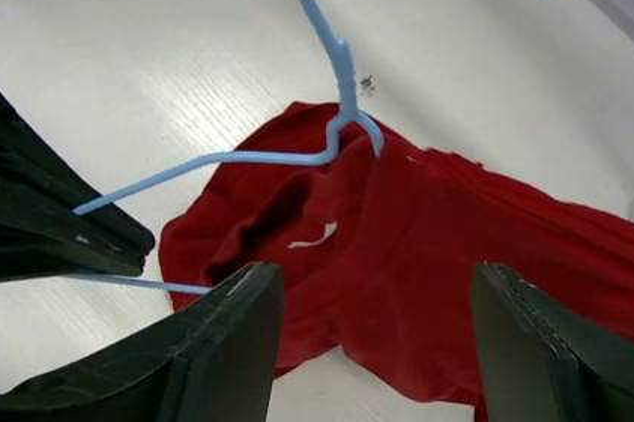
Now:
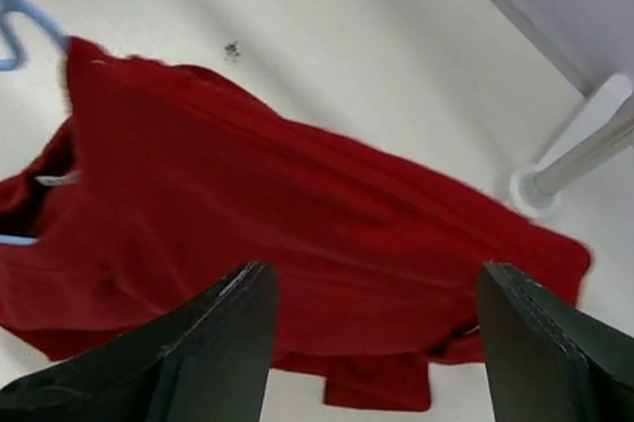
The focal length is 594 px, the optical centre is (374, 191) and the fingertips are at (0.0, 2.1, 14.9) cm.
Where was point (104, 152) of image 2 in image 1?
[387, 230]
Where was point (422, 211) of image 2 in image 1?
out of view
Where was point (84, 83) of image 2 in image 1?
[391, 175]
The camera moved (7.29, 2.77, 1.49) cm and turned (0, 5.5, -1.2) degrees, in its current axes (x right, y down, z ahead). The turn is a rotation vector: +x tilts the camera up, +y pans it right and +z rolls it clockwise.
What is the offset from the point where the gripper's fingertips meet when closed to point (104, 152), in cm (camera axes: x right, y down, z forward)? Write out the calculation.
Same point in image 1: (387, 230)
Lens distortion: small
With the camera's turn undone = (387, 230) rotated by (0, -5.5, 1.2) degrees = (329, 230)
Shift in x = 329 - 104 = 225 px
Pixels from centre = 329 - 374 = -45 px
Depth = (focal length × move right - pixels from centre × move ahead) / shift = (594 × 7.29 - (-45) × 1.49) / 225 = (4330.26 - (-67.05)) / 225 = 4397.31 / 225 = 19.5 cm
Right of the camera = (x - centre x) × depth / focal length = (104 - 374) × 19.5 / 594 = -8.9 cm
Down from the camera = (y - centre y) × depth / focal length = (152 - 191) × 19.5 / 594 = -1.3 cm
Offset = (right, down, depth) - fingertips = (-8.9, -1.3, 19.5) - (0.0, 2.1, 14.9) = (-8.9, -3.4, 4.6) cm
Is that point where the fingertips would close? no
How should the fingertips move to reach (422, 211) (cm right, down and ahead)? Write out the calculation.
Same point in image 1: out of view, so can't triangulate
Depth ≈ 22.1 cm
Right of the camera = (x - centre x) × depth / focal length = (422 - 374) × 22.1 / 594 = 1.8 cm
Down from the camera = (y - centre y) × depth / focal length = (211 - 191) × 22.1 / 594 = 0.7 cm
Offset = (right, down, depth) - fingertips = (1.8, 0.7, 22.1) - (0.0, 2.1, 14.9) = (1.8, -1.4, 7.2) cm
Is that point where the fingertips would close? no
